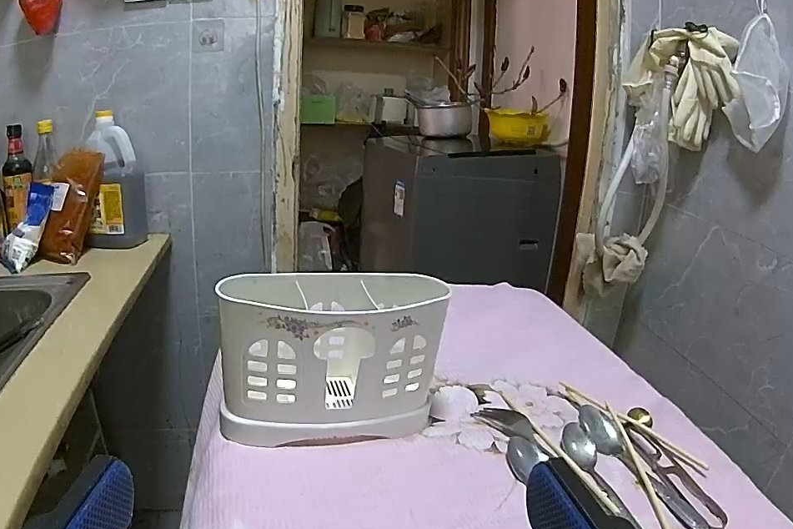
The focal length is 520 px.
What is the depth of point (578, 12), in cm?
97.5
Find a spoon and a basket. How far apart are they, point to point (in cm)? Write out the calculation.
Spoon: at (577, 444), depth ≈ 39.7 cm
Basket: at (327, 357), depth ≈ 38.8 cm
Offset across the image ≈ 22.8 cm
Depth offset = 39.7 − 38.8 = 0.9 cm
Total distance = √(offset across the image² + depth offset²) = √(22.8² + 0.9²) = 22.8 cm
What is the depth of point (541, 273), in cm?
155.1
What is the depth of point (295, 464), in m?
0.404
